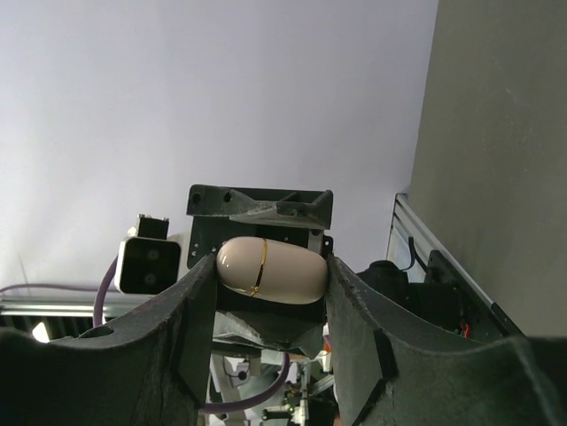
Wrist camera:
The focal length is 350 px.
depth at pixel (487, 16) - 40.3 cm
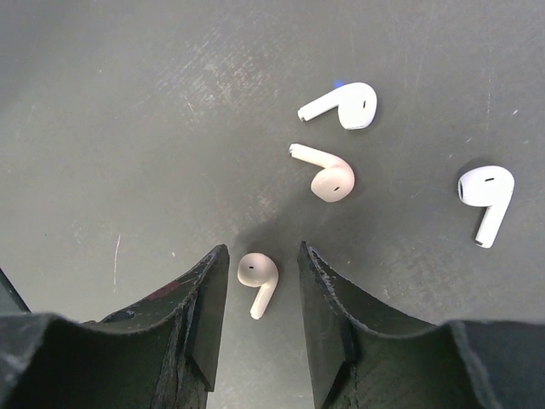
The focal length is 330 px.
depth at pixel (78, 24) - 16.8 cm
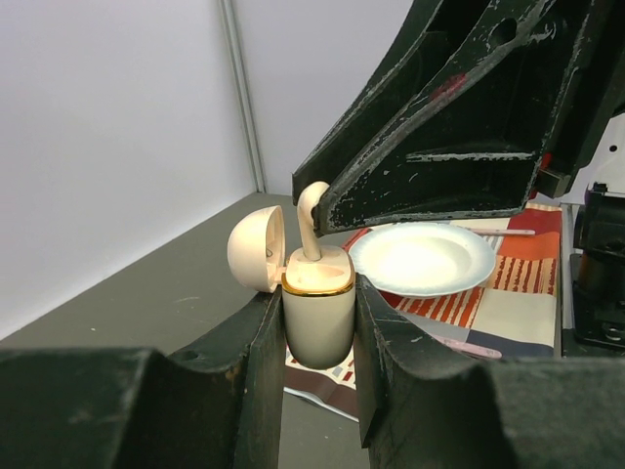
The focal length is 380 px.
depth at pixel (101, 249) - 71.0 cm
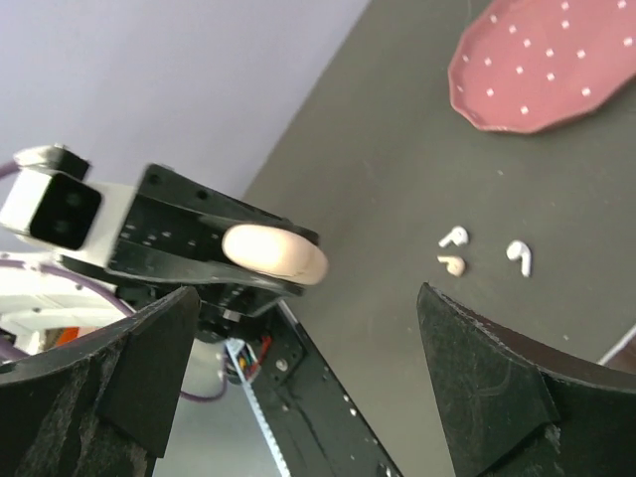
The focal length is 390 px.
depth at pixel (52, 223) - 22.4 cm
